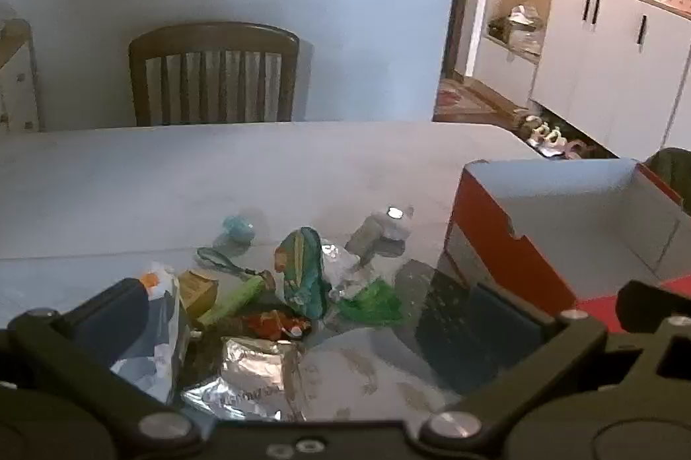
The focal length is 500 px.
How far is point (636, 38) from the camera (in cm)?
193.5
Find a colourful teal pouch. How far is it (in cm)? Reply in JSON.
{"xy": [303, 270], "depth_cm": 42.4}
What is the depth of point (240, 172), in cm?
65.3
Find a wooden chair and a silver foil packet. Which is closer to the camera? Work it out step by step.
Wooden chair: pixel (214, 76), depth ≈ 131.8 cm
Silver foil packet: pixel (250, 379), depth ≈ 33.1 cm
Compare the depths: 33.1 < 131.8
Closer to the camera: silver foil packet
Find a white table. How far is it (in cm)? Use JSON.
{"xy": [57, 195], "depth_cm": 56.8}
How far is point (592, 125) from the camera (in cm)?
230.9
